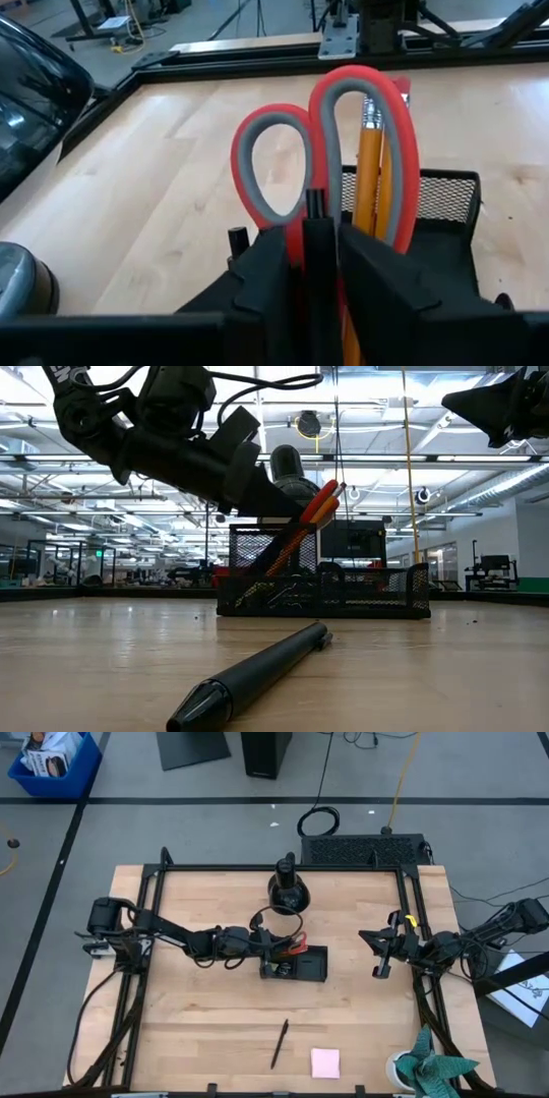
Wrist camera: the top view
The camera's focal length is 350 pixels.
> Which horizontal and vertical shift centers the end effector on the red-handled scissors at pixel (333,149)? (Unit: mm) Reply in plain English.
Move 7 mm right and 27 mm up to align with the red-handled scissors at pixel (333,149).
